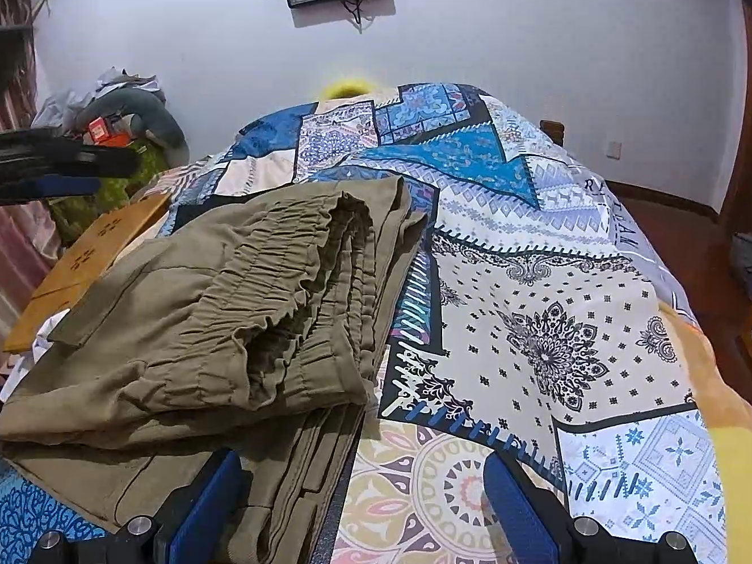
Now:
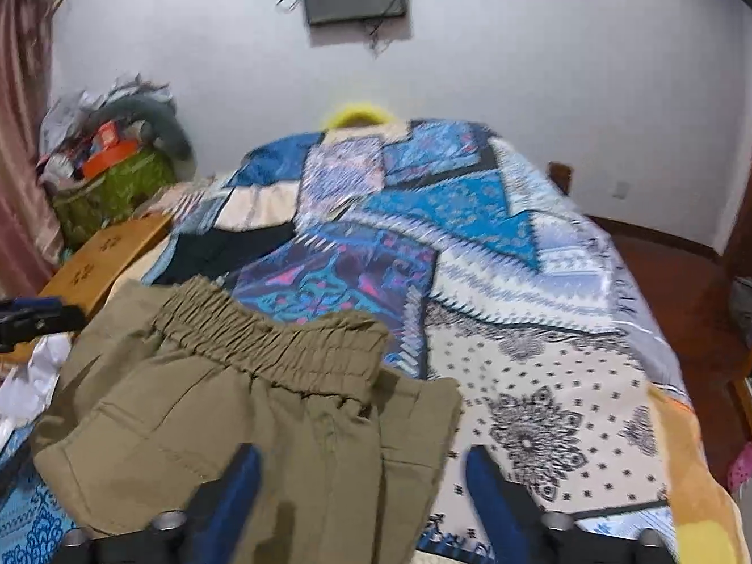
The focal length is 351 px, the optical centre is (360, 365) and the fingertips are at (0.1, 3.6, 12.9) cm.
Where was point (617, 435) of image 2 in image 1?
[634, 344]
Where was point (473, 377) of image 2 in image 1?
[484, 293]
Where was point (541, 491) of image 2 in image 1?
[566, 402]
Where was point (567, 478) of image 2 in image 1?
[591, 387]
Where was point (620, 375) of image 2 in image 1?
[629, 288]
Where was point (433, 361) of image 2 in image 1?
[442, 278]
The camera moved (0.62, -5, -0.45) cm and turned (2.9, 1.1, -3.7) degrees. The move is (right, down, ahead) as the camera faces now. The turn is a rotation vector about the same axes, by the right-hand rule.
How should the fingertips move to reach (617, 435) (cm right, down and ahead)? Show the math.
In image 1: (634, 344)
Lens distortion: too large to triangulate
Estimated depth ≈ 23.4 cm
Right of the camera ≈ 21.8 cm
Down from the camera ≈ 5.9 cm
Offset = (right, down, depth) − fingertips = (21.8, 5.9, 23.4) − (0.1, 3.6, 12.9) = (21.7, 2.3, 10.5) cm
Would the fingertips close on that exact spot? no
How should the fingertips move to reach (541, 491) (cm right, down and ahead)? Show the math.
In image 1: (566, 402)
Lens distortion: too large to triangulate
Estimated depth ≈ 23.7 cm
Right of the camera ≈ 14.2 cm
Down from the camera ≈ 9.9 cm
Offset = (right, down, depth) − fingertips = (14.2, 9.9, 23.7) − (0.1, 3.6, 12.9) = (14.1, 6.3, 10.8) cm
Would the fingertips close on that exact spot? no
